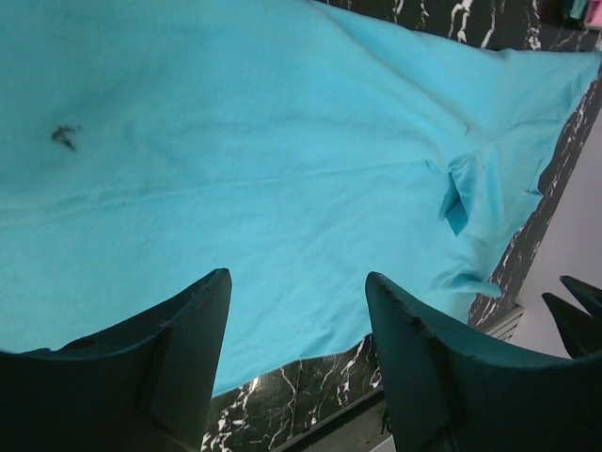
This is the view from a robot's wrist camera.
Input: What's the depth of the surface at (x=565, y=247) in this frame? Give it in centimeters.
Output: 65.4 cm
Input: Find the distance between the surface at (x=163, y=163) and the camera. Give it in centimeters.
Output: 20.2 cm
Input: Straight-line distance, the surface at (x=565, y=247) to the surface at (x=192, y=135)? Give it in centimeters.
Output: 70.6 cm
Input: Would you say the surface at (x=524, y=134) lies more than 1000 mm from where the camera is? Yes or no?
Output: No
